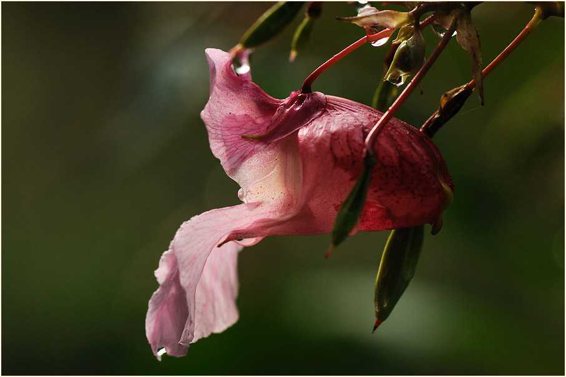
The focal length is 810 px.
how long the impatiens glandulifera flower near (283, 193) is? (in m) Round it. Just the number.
0.04
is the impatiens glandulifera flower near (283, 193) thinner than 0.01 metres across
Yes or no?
No.
